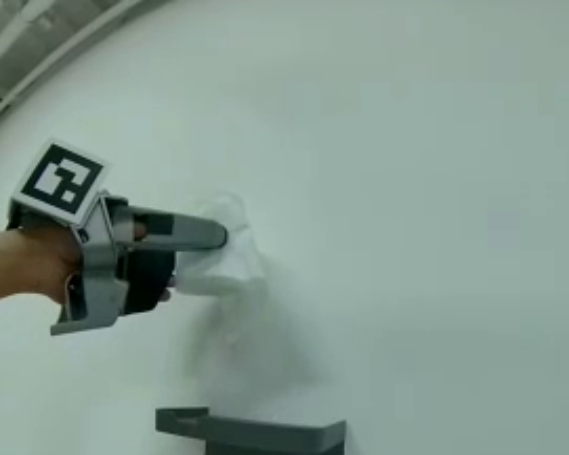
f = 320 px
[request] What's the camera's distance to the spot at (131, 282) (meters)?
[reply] roughly 0.316 meters
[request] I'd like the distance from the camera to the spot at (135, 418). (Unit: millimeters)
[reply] roughly 402 millimeters
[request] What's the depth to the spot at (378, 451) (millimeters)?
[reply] roughly 265 millimeters
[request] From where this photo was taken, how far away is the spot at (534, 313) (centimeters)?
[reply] roughly 26.4 centimeters
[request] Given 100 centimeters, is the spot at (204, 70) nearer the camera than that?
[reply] yes
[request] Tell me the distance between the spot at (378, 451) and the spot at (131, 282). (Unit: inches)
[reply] roughly 12.4 inches
